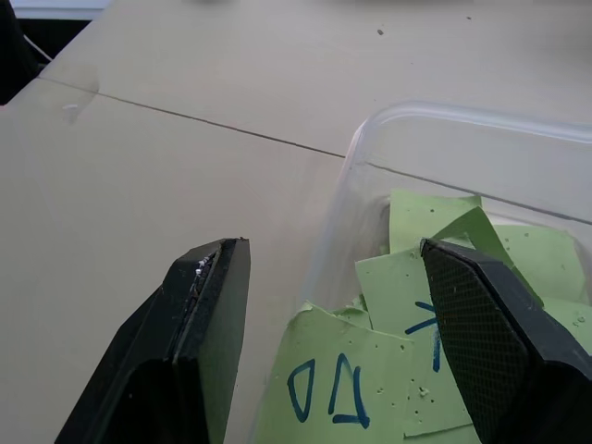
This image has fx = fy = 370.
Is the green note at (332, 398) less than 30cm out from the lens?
Yep
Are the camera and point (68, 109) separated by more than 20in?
Nope
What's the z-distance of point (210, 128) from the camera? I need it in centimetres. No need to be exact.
26
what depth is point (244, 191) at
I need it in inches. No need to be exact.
9
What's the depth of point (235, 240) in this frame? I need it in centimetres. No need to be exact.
9
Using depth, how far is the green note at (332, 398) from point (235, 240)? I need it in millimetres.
85
